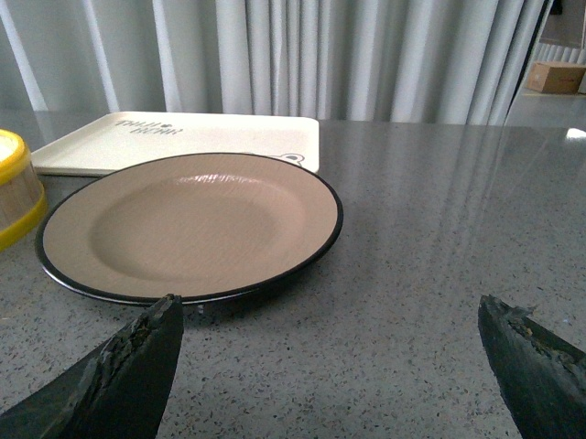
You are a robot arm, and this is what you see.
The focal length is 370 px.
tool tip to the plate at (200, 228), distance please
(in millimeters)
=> About 238 mm.
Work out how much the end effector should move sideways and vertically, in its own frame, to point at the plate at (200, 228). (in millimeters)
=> Left: 90 mm, down: 94 mm.
